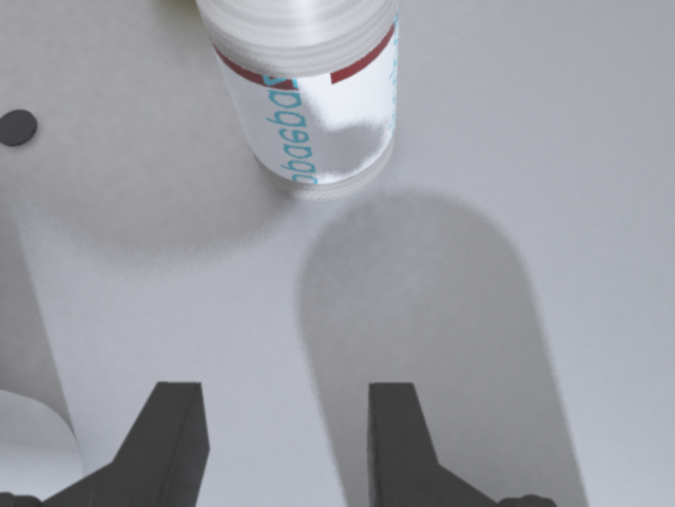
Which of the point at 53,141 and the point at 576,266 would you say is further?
the point at 53,141

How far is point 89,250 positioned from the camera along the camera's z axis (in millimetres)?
257

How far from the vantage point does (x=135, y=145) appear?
275 millimetres

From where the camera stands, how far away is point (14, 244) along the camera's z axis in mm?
261

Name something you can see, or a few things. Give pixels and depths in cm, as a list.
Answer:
- coin (17, 128): 28.1 cm
- bottle (311, 87): 18.8 cm

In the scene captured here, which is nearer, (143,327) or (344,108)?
(344,108)

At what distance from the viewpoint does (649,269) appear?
238 mm

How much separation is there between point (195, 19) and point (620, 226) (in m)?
0.217

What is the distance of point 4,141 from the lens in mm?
278

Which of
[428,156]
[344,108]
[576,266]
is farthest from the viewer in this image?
[428,156]

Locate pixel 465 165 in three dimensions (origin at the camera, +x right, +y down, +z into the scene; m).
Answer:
(0.054, -0.037, 0.260)

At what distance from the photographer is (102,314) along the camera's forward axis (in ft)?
0.808

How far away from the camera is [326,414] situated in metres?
0.226

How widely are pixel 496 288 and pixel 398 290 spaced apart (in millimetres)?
38

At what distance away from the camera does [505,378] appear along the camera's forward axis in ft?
0.741

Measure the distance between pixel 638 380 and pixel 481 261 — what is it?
7.1 cm

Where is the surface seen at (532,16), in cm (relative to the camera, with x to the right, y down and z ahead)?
(9.1, -11.1, 28.7)

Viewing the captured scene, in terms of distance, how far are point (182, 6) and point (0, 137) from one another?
106 millimetres
